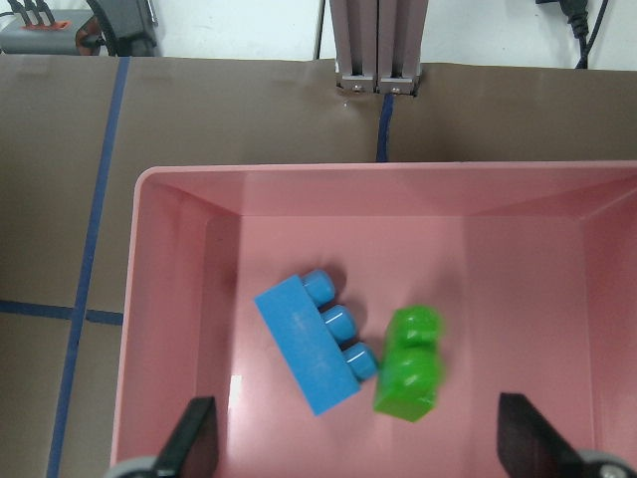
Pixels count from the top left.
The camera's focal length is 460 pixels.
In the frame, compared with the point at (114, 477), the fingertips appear higher.
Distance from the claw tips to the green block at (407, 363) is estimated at 15.0 cm.
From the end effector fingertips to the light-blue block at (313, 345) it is 17.7 cm.
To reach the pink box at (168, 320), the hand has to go left.
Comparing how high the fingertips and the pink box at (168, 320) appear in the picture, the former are lower.
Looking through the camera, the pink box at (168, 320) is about 33.3 cm away.
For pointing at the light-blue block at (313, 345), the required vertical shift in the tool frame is down.
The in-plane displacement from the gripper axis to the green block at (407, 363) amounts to 4.4 cm right and 3.9 cm down.
